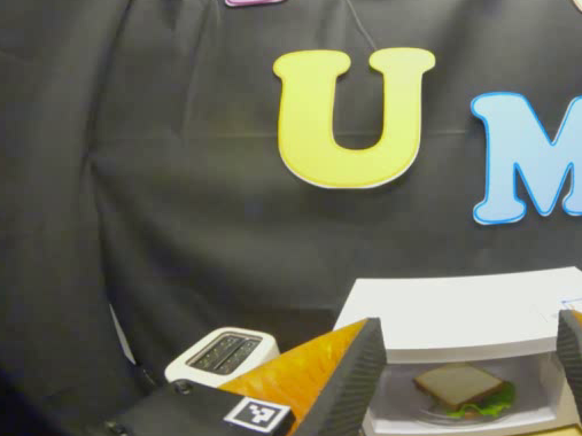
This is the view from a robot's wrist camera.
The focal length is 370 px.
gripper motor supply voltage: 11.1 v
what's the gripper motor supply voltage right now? the gripper motor supply is reading 11.1 v.
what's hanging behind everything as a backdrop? a black cloth
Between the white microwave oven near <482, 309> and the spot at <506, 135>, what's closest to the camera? The white microwave oven near <482, 309>, I think.
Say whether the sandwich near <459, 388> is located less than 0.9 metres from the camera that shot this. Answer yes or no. yes
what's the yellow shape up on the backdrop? a letter u
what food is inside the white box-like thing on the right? a sandwich with lettuce
